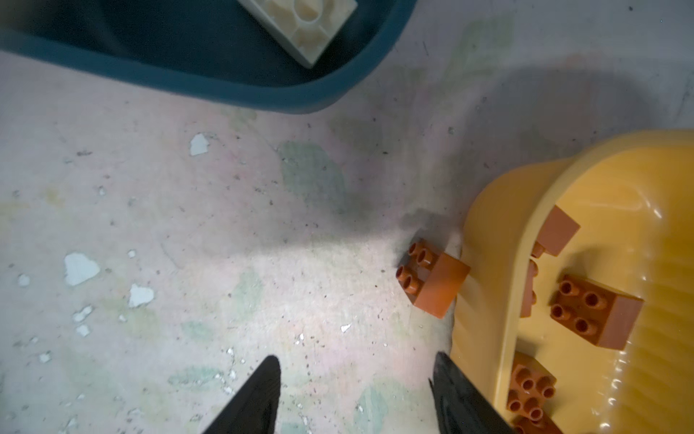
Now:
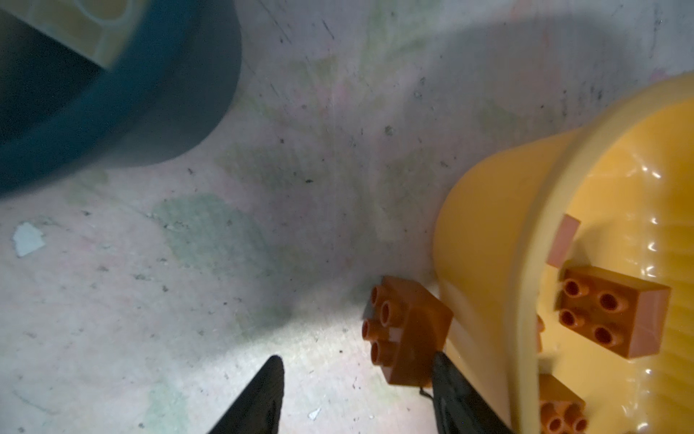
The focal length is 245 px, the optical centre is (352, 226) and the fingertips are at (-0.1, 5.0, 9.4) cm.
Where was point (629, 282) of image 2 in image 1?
[612, 289]
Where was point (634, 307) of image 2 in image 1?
[610, 307]
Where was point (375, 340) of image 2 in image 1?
[408, 276]
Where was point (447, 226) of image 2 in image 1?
[479, 209]
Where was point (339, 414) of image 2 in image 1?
[362, 334]
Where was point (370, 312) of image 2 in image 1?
[406, 259]
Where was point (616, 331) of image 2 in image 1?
[592, 323]
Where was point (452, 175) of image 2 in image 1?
[490, 175]
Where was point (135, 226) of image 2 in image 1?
[264, 154]
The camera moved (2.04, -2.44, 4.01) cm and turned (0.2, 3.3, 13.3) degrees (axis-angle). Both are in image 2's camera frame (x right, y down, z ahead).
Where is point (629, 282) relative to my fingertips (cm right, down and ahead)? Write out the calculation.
In image 1: (612, 289)
Lens distortion: small
With the camera's turn undone = (612, 289) rotated by (-0.2, -3.3, -13.3) degrees = (591, 230)
Shift in y = 230 - 282 = -52 px
Pixels from centre = 230 - 226 = 4 px
Depth = (focal length · move down - pixels from centre · move ahead) / shift = (245 · (-2.44) - 4 · 4.01) / (-52) = (-597.8 - 16.04) / (-52) = -613.84 / (-52) = 11.8 cm
Right of the camera ≈ 13.4 cm
Down from the camera ≈ 2.5 cm
Offset = (right, down, depth) - fingertips = (13.4, 2.5, 11.8) - (-0.1, 5.0, 9.4) = (13.5, -2.5, 2.4) cm
Is that point where the fingertips would close? no
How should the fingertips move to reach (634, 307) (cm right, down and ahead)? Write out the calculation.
In image 1: (610, 307)
Lens distortion: small
With the camera's turn undone = (610, 307) rotated by (-0.2, -3.3, -13.3) degrees = (593, 247)
Shift in y = 247 - 307 = -60 px
Pixels from centre = 247 - 226 = 21 px
Depth = (focal length · move down - pixels from centre · move ahead) / shift = (245 · (-2.44) - 21 · 4.01) / (-60) = (-597.8 - 84.21) / (-60) = -682.01 / (-60) = 11.4 cm
Right of the camera ≈ 13.2 cm
Down from the camera ≈ 3.5 cm
Offset = (right, down, depth) - fingertips = (13.2, 3.5, 11.4) - (-0.1, 5.0, 9.4) = (13.3, -1.5, 2.0) cm
Is that point where the fingertips would close? no
